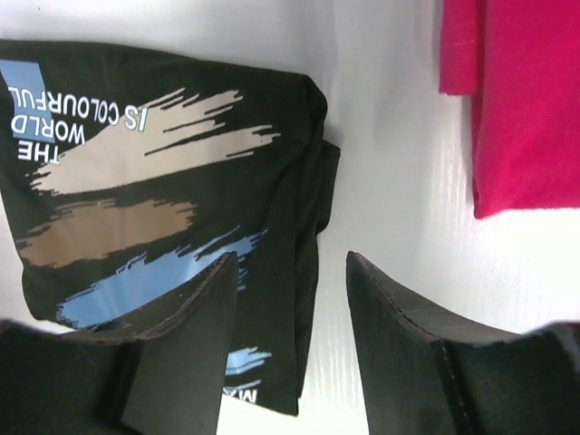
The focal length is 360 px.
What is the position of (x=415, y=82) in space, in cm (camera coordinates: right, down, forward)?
(5.9, -6.3, 16.9)

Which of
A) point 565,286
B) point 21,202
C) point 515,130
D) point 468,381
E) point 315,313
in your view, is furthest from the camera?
point 21,202

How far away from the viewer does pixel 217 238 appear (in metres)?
0.214

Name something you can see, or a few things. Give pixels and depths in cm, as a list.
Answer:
- red t-shirt [526,109]: 14.0 cm

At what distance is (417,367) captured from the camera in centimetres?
6.4

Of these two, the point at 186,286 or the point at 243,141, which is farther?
the point at 243,141

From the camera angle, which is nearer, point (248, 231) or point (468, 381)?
point (468, 381)

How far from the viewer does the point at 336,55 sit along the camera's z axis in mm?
180

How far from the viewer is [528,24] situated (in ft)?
0.432

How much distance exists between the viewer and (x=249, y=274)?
0.209m

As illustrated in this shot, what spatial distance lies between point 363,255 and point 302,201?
4.9cm

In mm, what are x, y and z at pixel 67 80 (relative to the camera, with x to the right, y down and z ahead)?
(-148, -88, 236)

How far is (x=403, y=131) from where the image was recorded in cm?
17.8

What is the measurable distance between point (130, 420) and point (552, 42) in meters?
0.174

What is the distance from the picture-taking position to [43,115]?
253mm

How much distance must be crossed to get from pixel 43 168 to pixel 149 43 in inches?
5.08

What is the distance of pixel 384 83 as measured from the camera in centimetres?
17.5

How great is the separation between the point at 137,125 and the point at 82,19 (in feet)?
0.294
